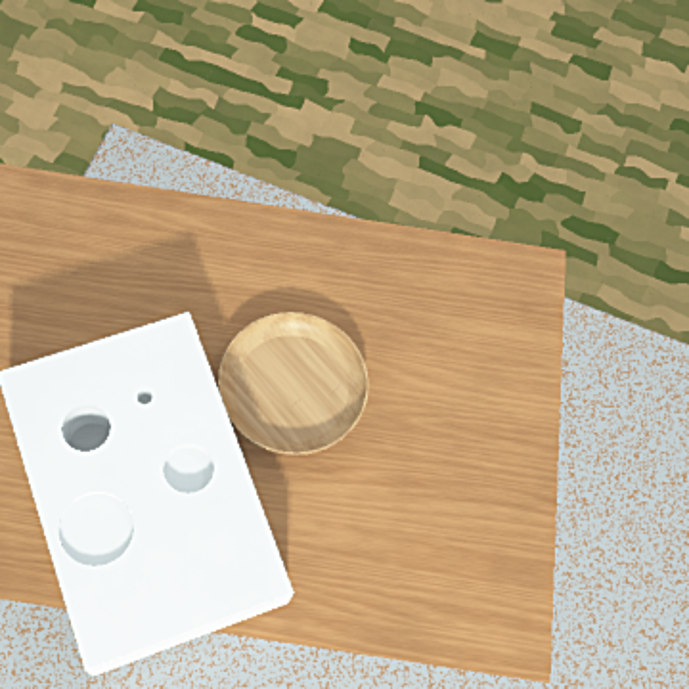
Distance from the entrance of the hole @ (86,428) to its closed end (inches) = 2 inches
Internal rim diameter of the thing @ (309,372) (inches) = 4 inches
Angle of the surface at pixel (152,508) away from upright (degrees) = 90°
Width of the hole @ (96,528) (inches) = 2 inches
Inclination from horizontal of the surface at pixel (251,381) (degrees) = 0°
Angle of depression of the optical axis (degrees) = 67°
